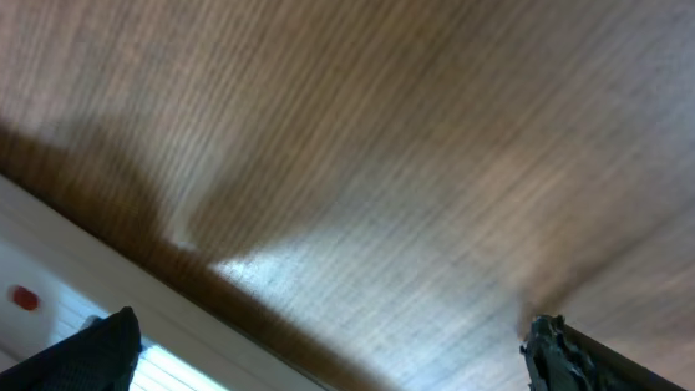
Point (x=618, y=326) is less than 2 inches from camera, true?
no

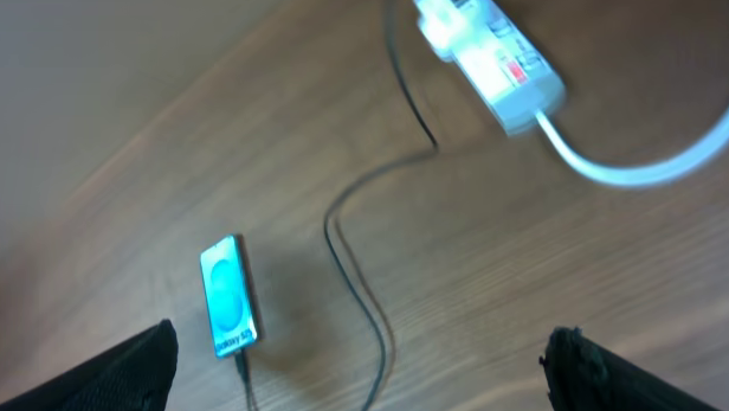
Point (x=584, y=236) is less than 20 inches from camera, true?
yes

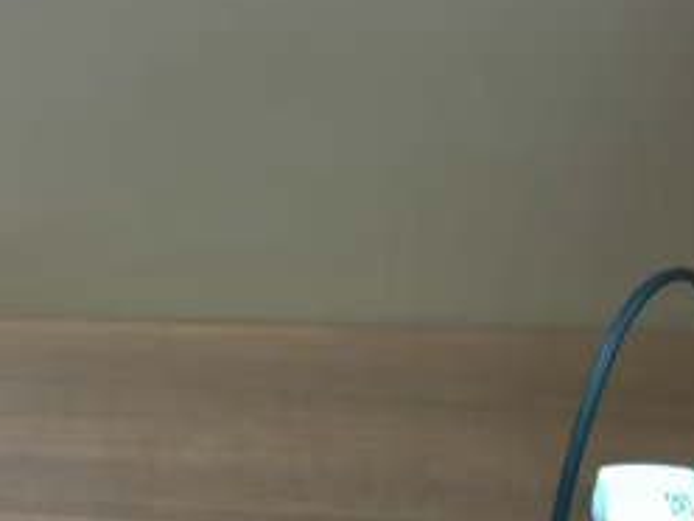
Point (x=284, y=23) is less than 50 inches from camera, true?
yes

